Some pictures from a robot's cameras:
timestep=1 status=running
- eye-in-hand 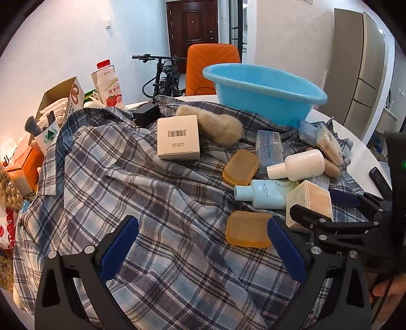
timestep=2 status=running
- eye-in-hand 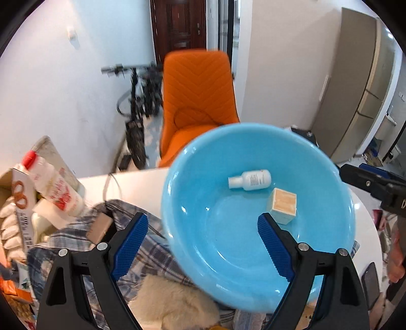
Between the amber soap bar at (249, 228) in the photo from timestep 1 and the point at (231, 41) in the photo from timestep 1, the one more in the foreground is the amber soap bar at (249, 228) in the photo from timestep 1.
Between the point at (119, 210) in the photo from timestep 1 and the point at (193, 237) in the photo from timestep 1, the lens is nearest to the point at (193, 237) in the photo from timestep 1.
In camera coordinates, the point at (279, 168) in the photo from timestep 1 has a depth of 209 mm.
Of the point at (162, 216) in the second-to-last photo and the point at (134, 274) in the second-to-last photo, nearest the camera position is the point at (134, 274) in the second-to-last photo.
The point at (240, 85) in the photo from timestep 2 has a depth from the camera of 1277 mm.
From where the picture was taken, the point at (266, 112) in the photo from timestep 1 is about 259 mm away.
